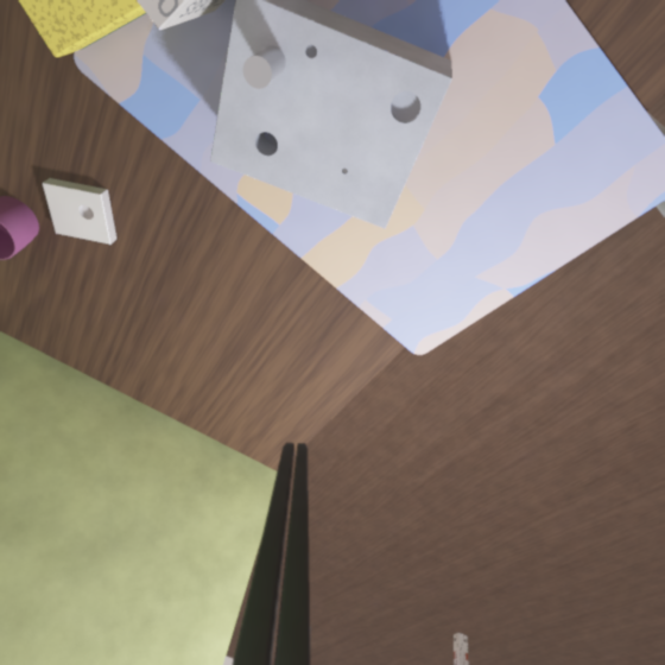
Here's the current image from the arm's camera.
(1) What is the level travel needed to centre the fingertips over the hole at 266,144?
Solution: roughly 0.090m
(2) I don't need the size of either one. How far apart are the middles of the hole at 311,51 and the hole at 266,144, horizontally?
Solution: roughly 0.073m
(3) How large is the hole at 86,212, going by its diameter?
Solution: roughly 0.016m
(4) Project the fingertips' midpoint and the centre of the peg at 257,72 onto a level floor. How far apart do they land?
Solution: roughly 0.093m
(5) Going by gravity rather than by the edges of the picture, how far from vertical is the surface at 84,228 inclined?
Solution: roughly 90°
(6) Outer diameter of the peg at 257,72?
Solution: roughly 0.019m
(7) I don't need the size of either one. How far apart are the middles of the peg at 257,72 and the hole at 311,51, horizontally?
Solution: roughly 0.028m
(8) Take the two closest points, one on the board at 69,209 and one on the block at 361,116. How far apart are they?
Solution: roughly 0.151m
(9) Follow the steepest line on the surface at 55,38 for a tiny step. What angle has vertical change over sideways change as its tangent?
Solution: roughly 0°
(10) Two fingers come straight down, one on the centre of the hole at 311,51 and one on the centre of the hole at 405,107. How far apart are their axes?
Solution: roughly 0.073m
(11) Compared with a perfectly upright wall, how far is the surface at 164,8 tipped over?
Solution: roughly 90°
